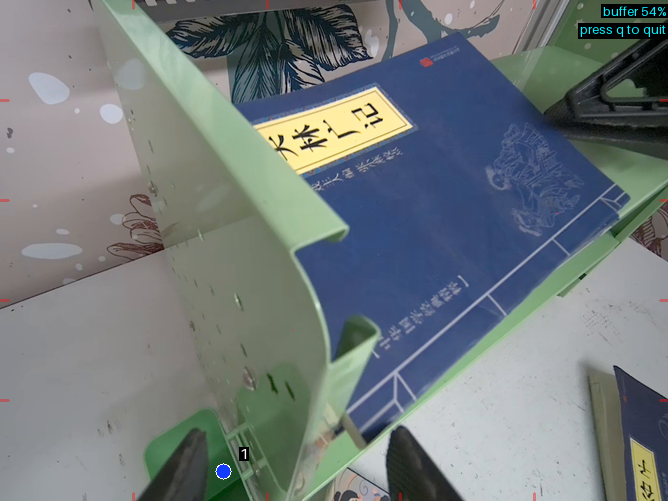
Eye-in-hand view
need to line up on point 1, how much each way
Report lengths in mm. left 68 mm; down 233 mm
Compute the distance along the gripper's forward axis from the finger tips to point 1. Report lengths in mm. 138 mm
